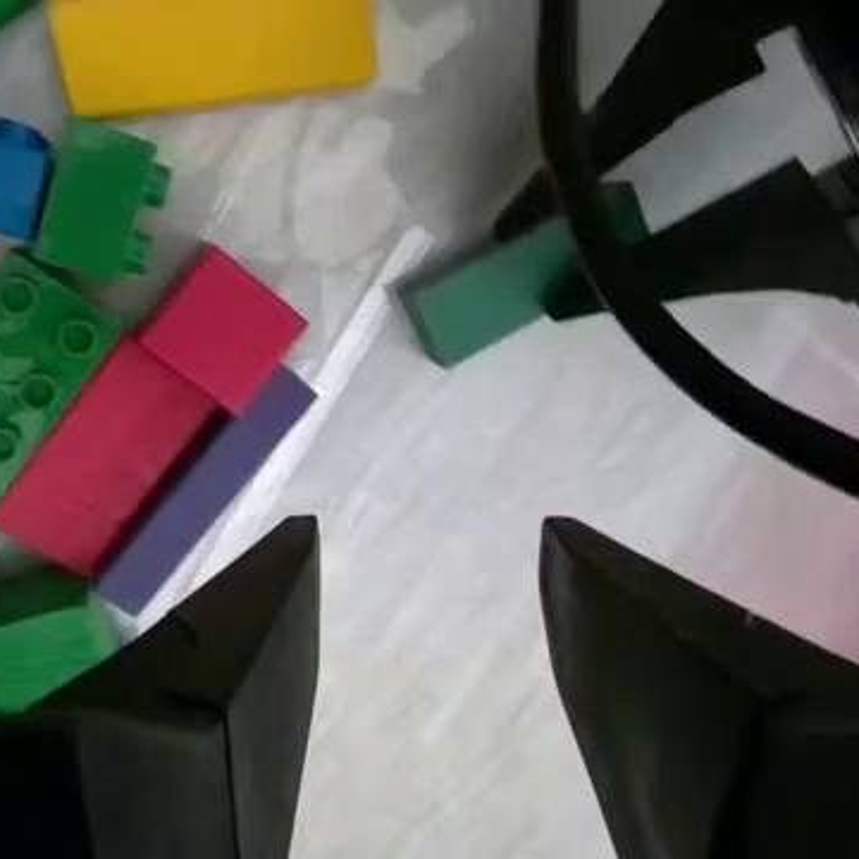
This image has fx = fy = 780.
[request] The short green block near column 44, row 635 stays where it is. Does the red block near column 223, row 332 need to move up or down in the image to get there? Return JSON.
[reply] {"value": "down"}
[request] Camera directions only: what left/right, up/down and forward/back move takes the small green block near column 32, row 337 to the yellow block near column 161, row 56? Answer in cm. Count right and down and forward as positive. Return JSON.
[reply] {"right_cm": 3.2, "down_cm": -6.5, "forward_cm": -0.5}
[request] For the red block near column 223, row 332 to end up at the small green block near column 32, row 337, does it shift right or left? Return JSON.
[reply] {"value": "left"}
[request] In this wrist-camera shot, is the red block near column 223, row 332 to the right or the left of the short green block near column 44, row 635? Return JSON.
[reply] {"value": "right"}
